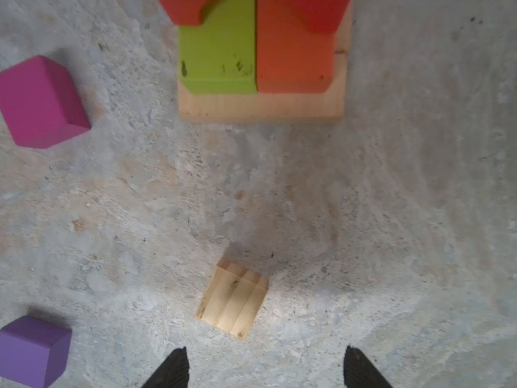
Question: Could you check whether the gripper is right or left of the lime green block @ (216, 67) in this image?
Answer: right

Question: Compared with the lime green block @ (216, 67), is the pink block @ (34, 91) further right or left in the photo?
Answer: left

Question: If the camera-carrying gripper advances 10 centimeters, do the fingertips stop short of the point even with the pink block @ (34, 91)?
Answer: No

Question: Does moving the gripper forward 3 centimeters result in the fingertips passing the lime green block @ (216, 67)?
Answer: No

